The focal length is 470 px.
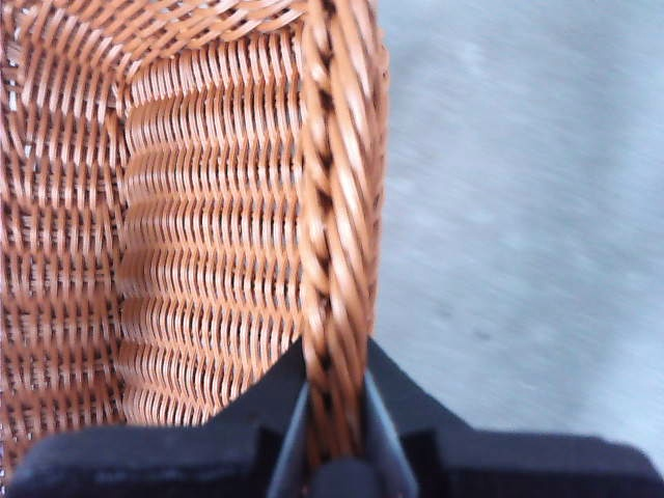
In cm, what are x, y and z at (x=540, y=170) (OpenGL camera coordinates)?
(11.6, 4.5, -27.3)

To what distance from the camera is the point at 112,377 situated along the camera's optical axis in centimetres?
22.8

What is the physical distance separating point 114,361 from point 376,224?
0.602ft

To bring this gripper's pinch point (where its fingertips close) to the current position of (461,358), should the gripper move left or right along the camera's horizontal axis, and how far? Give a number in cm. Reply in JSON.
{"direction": "right", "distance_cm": 6.9}

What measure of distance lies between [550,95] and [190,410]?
257 millimetres

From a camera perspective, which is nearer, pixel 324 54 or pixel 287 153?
pixel 324 54

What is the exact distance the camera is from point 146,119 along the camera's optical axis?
0.222 meters

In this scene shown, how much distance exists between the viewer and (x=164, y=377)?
20.6 cm

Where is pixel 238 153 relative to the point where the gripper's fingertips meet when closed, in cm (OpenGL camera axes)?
(-4.2, 6.8, -6.7)

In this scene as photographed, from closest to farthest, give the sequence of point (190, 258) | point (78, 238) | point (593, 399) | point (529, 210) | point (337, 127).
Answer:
point (337, 127)
point (190, 258)
point (78, 238)
point (593, 399)
point (529, 210)

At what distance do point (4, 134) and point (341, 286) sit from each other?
0.615ft

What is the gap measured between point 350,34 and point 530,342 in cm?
22.1

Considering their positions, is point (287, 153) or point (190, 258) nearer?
point (287, 153)

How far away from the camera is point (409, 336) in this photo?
0.928 feet

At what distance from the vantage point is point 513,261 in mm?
270

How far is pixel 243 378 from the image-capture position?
183mm

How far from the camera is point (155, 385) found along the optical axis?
0.210 metres

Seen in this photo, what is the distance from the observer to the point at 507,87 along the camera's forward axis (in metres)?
0.285

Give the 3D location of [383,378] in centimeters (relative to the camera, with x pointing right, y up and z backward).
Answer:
(0.9, -2.7, -9.8)

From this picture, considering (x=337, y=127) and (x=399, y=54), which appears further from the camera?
(x=399, y=54)

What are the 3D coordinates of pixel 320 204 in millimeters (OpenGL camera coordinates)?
(-4, 9, -95)

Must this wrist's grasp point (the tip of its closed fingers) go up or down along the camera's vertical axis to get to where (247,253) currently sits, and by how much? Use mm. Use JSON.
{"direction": "up", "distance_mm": 27}

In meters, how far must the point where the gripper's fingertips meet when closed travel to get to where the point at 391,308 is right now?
0.168

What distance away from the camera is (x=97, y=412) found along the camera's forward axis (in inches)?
8.68

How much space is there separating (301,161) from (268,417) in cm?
10.9

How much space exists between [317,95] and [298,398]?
60mm

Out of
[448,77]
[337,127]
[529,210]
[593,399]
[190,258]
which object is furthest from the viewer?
[448,77]
